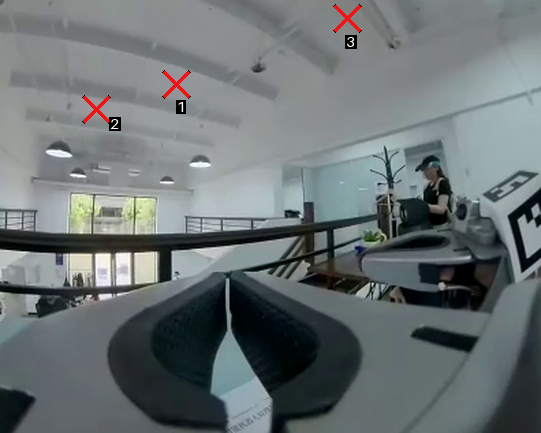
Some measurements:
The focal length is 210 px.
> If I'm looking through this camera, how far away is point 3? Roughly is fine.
The camera is separated from point 3 by 7 ft.
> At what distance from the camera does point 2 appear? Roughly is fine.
From the lens, point 2 is about 11 ft away.
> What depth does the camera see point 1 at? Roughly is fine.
The estimated depth of point 1 from the camera is 11 ft.
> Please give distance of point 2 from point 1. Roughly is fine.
The real-world distance between point 2 and point 1 is approximately 7 ft.
